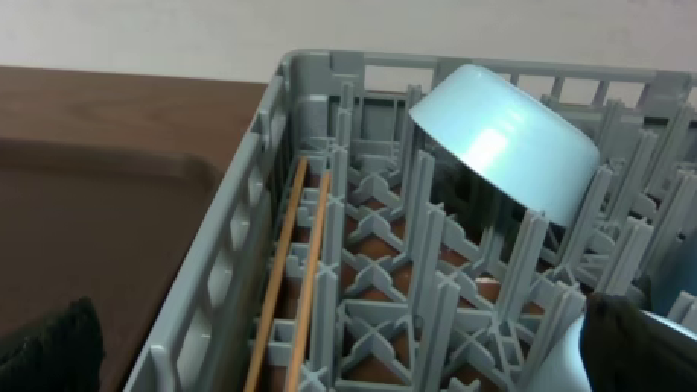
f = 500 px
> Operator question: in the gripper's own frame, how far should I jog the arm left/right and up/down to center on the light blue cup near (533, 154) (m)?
0.105 m to the right, then 0.034 m down
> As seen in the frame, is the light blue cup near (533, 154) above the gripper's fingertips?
yes
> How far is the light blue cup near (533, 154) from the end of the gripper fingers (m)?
0.197 m
